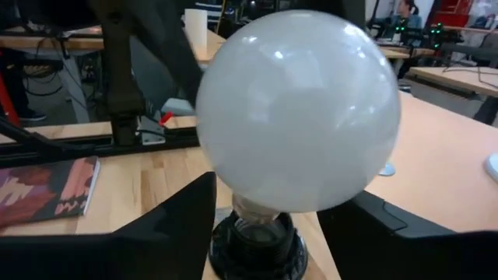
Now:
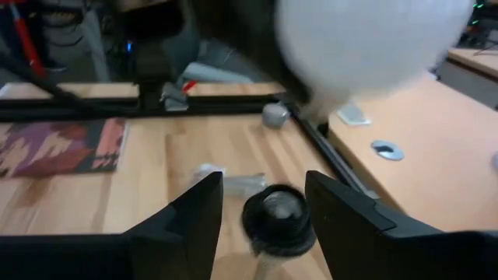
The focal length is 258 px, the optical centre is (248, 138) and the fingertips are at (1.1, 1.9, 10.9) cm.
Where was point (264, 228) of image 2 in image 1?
[239, 260]
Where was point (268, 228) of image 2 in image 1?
[246, 258]
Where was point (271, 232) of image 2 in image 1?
[250, 262]
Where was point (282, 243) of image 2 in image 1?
[269, 274]
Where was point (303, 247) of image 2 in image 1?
[297, 273]
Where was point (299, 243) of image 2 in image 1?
[291, 267]
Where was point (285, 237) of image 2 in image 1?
[271, 265]
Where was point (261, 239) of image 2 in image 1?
[236, 275]
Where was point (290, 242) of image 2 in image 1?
[278, 271]
